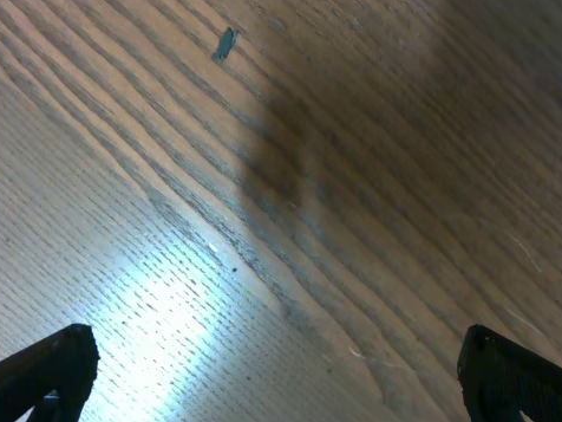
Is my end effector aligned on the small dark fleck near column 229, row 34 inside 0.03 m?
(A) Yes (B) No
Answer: B
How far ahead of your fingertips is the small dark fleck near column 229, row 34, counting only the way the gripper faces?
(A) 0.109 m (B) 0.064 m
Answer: A
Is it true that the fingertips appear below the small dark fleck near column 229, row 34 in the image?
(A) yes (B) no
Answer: A
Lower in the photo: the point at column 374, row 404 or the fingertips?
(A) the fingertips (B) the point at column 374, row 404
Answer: B
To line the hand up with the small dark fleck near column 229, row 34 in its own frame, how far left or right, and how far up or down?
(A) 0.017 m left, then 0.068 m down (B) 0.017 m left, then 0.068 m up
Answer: B
